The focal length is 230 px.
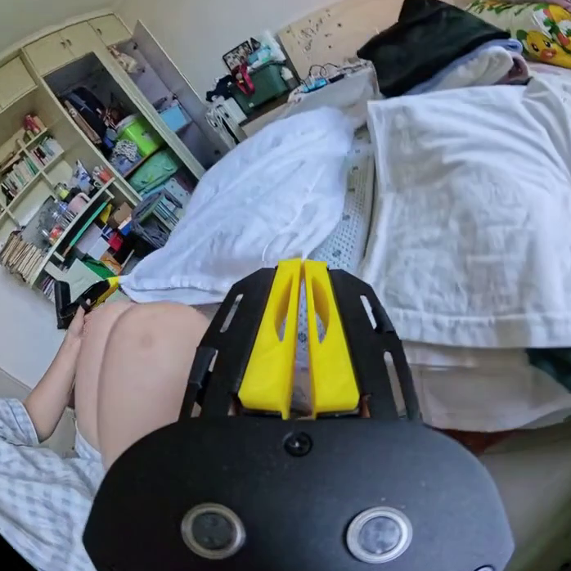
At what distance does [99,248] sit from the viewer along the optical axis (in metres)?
2.74

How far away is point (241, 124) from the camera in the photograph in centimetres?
265.6

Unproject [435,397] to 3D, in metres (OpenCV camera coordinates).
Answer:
(0.208, 0.162, 0.270)

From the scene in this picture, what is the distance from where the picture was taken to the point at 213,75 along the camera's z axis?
2.71m

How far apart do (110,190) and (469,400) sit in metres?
3.90

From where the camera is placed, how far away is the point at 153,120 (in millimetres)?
2684

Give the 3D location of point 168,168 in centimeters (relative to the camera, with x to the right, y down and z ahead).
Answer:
(-186.6, -177.3, 316.3)

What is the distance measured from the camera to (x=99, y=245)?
107.91 inches

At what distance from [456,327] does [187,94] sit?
15.384 feet

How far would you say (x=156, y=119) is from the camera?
8.975ft

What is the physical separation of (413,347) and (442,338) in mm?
42

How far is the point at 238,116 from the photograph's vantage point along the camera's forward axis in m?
2.69

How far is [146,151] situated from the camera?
2832 mm

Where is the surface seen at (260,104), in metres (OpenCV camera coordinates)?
(-0.390, -2.441, 2.622)

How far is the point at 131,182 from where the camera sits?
2.83m
